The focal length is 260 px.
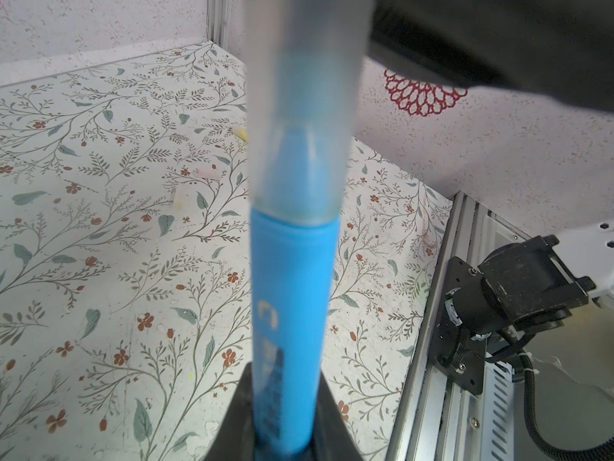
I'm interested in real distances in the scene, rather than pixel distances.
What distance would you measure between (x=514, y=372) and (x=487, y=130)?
1.305 ft

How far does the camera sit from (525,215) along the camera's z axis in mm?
585

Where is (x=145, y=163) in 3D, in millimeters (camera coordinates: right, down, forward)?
(-248, -95, 372)

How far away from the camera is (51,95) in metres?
0.383

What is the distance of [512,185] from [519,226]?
0.097m

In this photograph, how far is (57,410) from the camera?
0.203 m

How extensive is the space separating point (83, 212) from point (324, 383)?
37.0cm

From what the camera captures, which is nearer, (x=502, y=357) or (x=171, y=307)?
(x=171, y=307)

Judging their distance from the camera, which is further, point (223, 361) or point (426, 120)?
point (426, 120)

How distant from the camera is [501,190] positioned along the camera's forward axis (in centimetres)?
57.9

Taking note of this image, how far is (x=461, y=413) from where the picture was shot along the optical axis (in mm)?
331

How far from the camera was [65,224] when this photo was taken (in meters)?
0.284

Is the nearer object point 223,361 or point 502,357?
point 223,361

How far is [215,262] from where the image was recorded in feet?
1.068

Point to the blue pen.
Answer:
(290, 287)

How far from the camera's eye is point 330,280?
5.2 cm

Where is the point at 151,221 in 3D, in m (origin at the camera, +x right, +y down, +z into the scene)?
(-0.207, -0.011, 0.324)

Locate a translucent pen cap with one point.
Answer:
(300,131)

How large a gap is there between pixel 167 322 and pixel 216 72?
53.6cm
